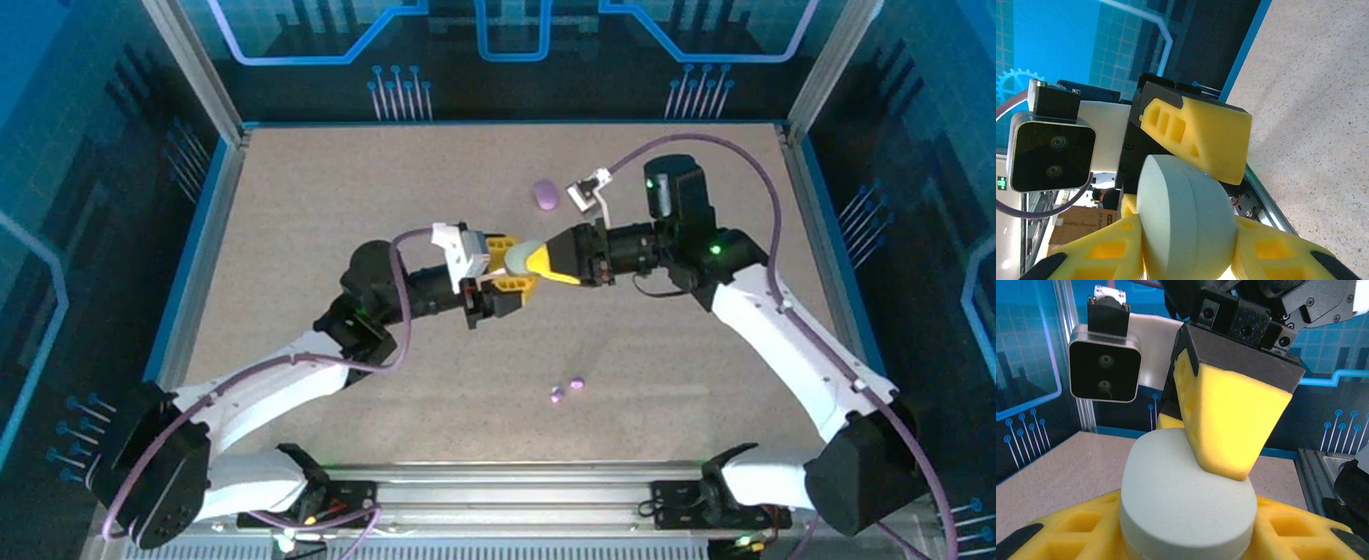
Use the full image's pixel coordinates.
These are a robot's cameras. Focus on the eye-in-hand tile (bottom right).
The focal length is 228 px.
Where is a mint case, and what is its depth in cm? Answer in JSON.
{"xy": [1183, 496], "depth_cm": 6.1}
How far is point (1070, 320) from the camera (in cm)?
69.9
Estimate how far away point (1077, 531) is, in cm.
6.7
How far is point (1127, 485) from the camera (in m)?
0.061
